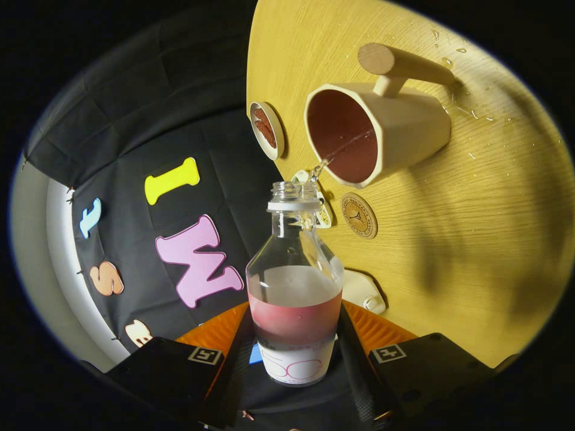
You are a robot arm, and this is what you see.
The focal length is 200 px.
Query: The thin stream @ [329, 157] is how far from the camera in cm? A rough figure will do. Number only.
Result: 15
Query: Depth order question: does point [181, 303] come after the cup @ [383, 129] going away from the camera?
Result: Yes.
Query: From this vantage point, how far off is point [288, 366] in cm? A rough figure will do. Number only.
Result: 10
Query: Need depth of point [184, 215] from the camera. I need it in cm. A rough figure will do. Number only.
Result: 72
